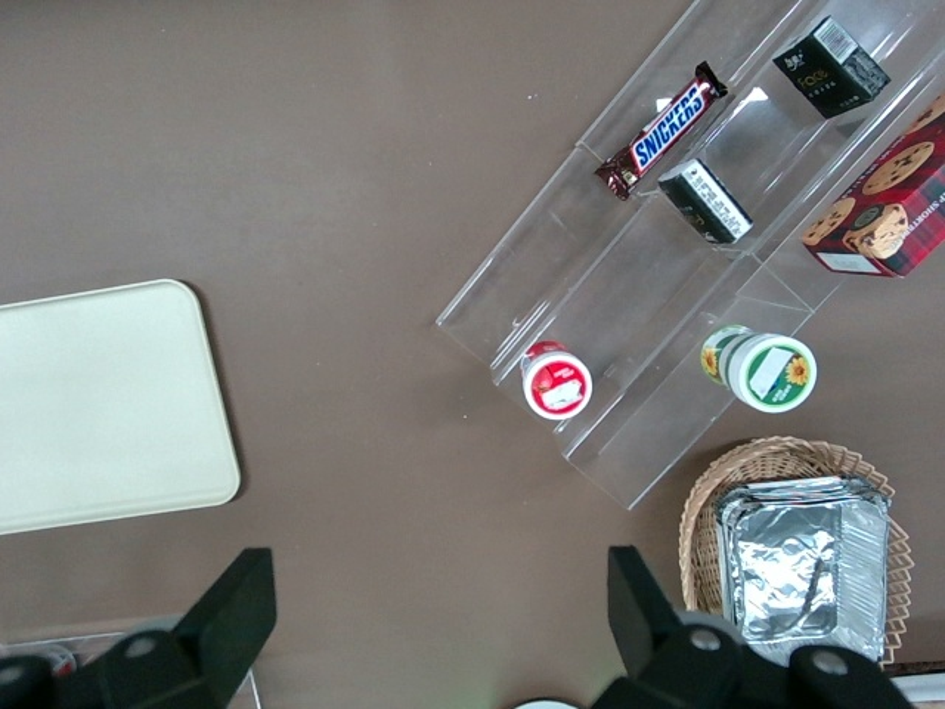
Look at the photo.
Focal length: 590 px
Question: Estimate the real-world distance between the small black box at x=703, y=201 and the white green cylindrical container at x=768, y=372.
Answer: 12.9 centimetres

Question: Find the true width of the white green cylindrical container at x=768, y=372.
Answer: 4.7 centimetres

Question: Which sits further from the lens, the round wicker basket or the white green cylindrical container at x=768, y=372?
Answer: the round wicker basket

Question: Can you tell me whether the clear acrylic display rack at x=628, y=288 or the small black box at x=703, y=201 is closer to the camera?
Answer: the small black box

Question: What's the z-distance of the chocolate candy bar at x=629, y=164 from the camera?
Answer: 48.6 centimetres

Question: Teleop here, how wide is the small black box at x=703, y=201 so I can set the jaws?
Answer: 3.7 centimetres

